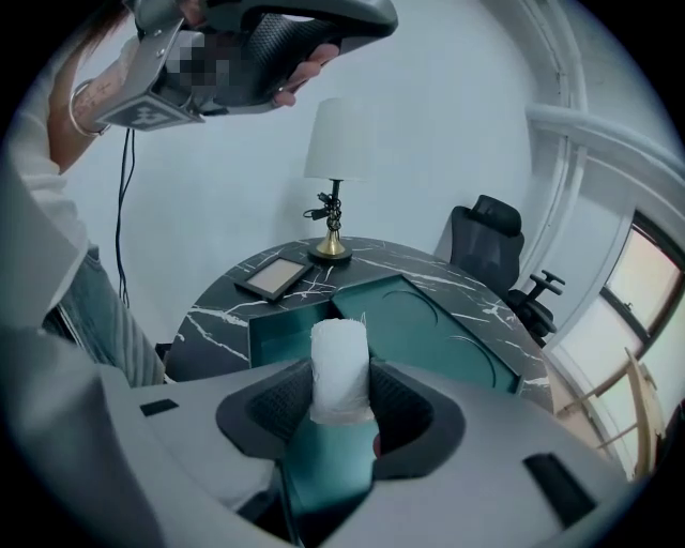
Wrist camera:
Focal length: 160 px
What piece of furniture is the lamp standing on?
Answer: The lamp is standing on a dark table with white marble-like veins.
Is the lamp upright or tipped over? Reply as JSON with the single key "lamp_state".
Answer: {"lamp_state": "upright"}
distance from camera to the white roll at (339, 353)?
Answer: Maybe 9.6 centimetres.
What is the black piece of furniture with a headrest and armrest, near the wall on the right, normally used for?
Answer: Sitting on
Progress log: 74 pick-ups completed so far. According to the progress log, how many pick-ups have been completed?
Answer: The log says 74 pick-ups have been completed.
